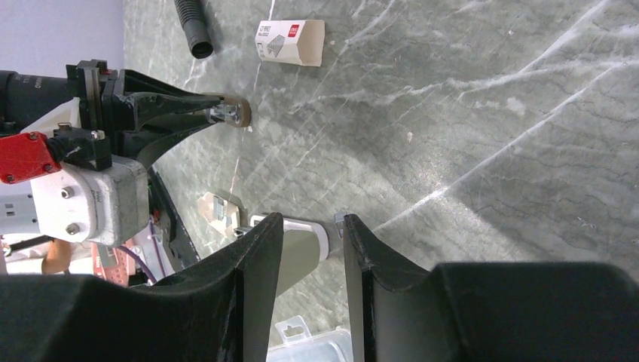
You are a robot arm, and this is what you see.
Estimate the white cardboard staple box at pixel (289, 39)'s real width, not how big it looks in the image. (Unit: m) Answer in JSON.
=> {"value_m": 0.026}
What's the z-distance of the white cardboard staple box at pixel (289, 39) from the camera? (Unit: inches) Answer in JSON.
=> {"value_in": 8.4}
